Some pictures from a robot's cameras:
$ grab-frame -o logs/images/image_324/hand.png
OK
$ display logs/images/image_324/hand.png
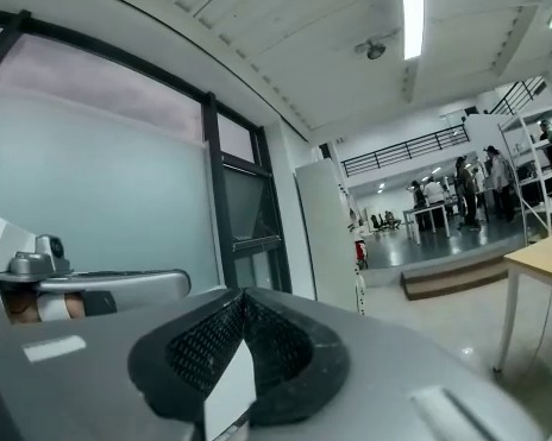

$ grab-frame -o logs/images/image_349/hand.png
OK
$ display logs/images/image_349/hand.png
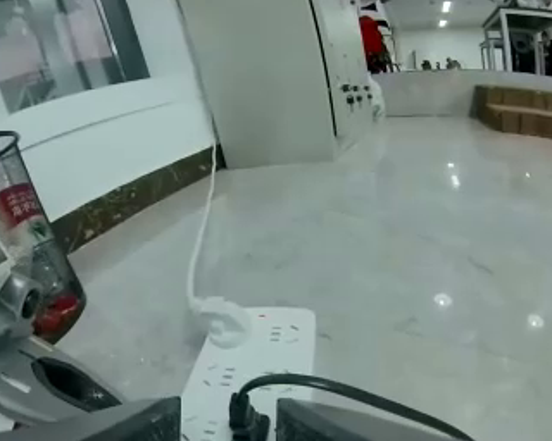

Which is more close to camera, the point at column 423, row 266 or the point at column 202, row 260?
point at column 423, row 266
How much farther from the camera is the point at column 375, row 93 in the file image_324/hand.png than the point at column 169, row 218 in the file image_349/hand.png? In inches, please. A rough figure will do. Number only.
61
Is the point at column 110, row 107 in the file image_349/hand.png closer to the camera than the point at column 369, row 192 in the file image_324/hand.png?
Yes
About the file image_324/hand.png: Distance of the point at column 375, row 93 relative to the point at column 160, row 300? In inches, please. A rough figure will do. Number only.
125
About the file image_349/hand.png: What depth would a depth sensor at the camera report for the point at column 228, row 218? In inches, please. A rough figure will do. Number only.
21
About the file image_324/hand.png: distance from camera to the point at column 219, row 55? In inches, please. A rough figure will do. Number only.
42
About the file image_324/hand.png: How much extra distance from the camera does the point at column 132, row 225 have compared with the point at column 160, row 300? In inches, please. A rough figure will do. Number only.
26
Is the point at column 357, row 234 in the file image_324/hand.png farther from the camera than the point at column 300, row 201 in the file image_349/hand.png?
Yes
